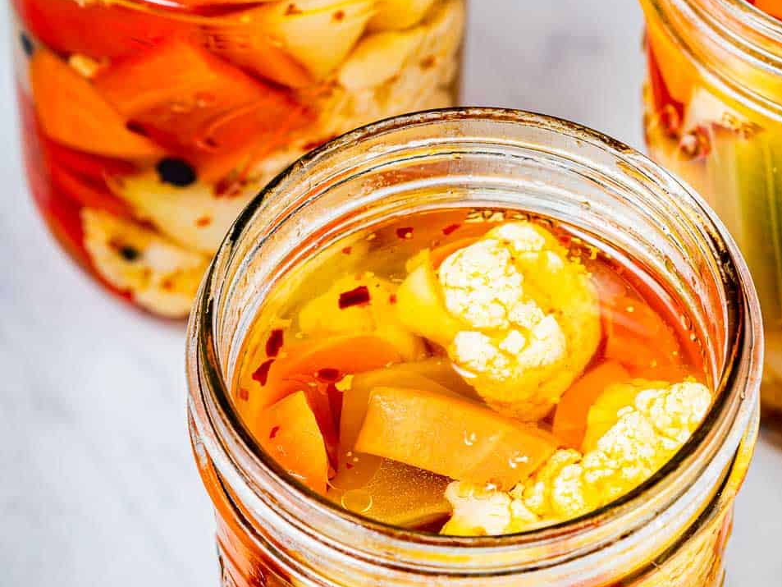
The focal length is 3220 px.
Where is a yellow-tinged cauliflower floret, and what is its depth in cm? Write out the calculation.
Position in the image: (591, 472)
Opposite edges: (443, 531), (709, 392)
Apparent size = √((709 − 443)² + (531 − 392)²) = 300 px
Actual size ≈ 4.7 cm
Depth = focal length × actual size ÷ apparent size = 3220 × 4.7 ÷ 300 = 50.4 cm
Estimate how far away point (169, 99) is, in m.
0.592
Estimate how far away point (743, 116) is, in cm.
57.5
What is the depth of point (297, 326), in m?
0.537
